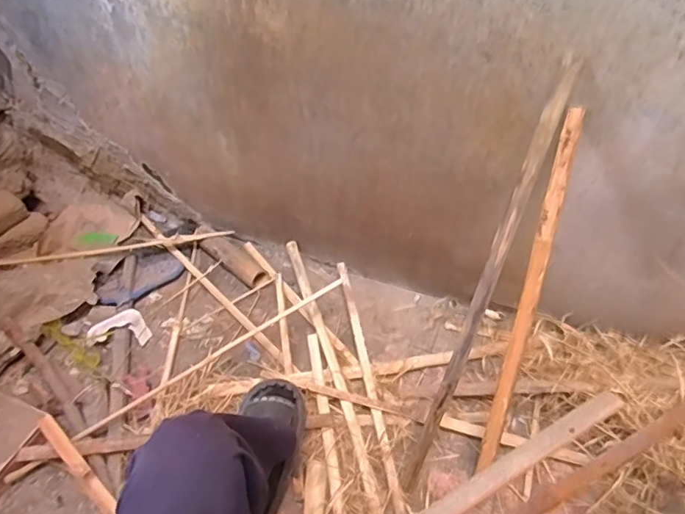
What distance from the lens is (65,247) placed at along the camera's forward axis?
134.3 centimetres

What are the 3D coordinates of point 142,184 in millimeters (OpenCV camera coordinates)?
(-534, -195, 1366)

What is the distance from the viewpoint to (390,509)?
89.3 cm

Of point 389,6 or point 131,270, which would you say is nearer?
point 389,6

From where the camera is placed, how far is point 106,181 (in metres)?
1.428

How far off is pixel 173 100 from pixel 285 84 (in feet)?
0.970

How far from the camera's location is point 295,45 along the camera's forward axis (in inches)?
34.88

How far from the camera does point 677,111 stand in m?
0.715

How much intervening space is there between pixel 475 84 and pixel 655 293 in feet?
1.822

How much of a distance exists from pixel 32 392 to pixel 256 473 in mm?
794

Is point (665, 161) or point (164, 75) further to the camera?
point (164, 75)

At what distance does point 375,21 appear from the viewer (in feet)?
2.601

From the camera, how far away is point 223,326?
1.205m

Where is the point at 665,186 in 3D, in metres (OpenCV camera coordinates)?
(0.527, -0.116, 0.806)

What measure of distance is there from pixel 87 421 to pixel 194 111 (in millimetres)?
678

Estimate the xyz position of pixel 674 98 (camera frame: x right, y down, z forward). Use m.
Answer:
(0.473, -0.227, 0.702)

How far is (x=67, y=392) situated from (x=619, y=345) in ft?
3.845

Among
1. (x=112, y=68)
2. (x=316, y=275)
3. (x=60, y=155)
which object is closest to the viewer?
(x=112, y=68)

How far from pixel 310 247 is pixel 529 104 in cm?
65.9

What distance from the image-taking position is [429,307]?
1.199 meters

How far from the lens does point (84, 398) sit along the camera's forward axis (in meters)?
1.060

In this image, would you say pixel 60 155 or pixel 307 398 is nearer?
pixel 307 398

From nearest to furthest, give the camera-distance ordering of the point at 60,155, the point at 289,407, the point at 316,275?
the point at 289,407 < the point at 316,275 < the point at 60,155
